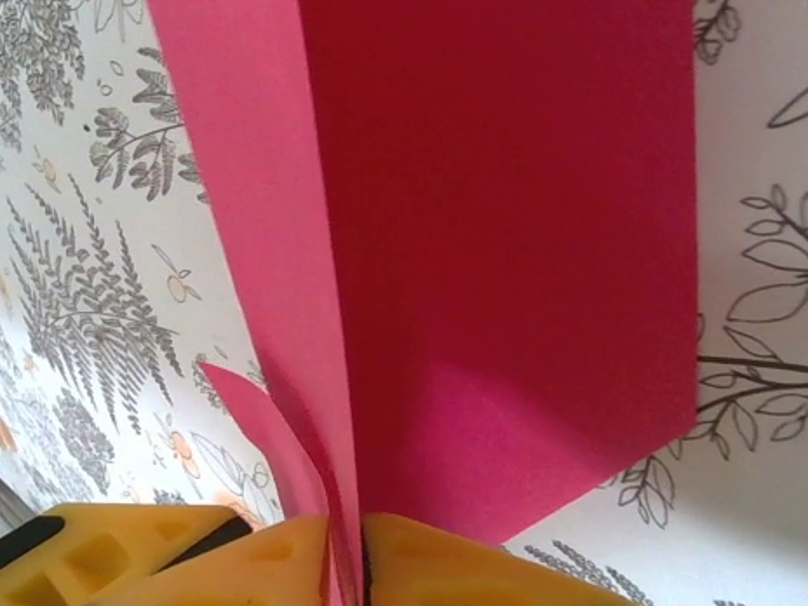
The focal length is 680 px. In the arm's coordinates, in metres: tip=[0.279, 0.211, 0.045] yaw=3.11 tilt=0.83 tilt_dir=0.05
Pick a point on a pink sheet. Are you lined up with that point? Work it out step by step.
Pink sheet: at (511, 293)
Spot straight below the gripper: (438, 470)
Error right in the picture ≈ 0.007 m
Error up in the picture ≈ 0.033 m
Picture right, in the arm's axes = (cos(yaw), sin(yaw)) = (cos(3.11), sin(3.11)) = (-1.000, 0.032)
Picture up, in the arm's axes = (-sin(yaw), cos(yaw)) = (-0.032, -1.000)
Move = error right × picture right + error up × picture up = 0.007 × (-1.000, 0.032) + 0.033 × (-0.032, -1.000) = (-0.008, -0.033) m
New position = tip + move = (0.279, 0.211) + (-0.008, -0.033) = (0.271, 0.178) m
Distance to move = √((-0.008)² + (-0.033)²) = 0.034 m
Lined up (within 0.02 m)? 0.034 ≥ 0.02, so no
